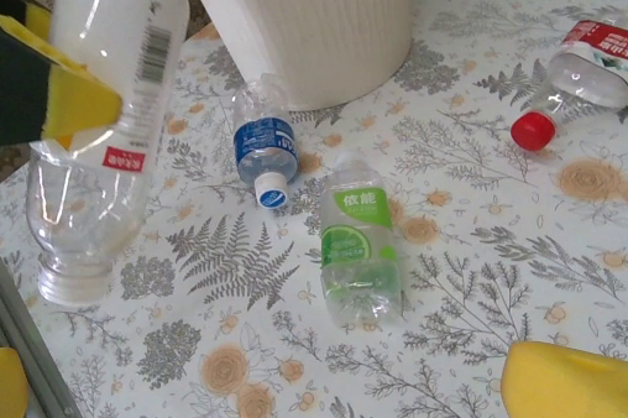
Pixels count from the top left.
**Question:** If the red cap at pixel (533, 131) tows the green label at pixel (360, 247) behind it, which way is the pair heading in the image, right or left?
**Answer:** right

**Question:** With a dark bar growing down from the image's top, would the red cap at pixel (533, 131) stay uncovered longer than the green label at pixel (360, 247)?
**Answer:** no

**Question:** If the green label at pixel (360, 247) were slid straight toward the red cap at pixel (533, 131), would it move right or left across the image?
**Answer:** right

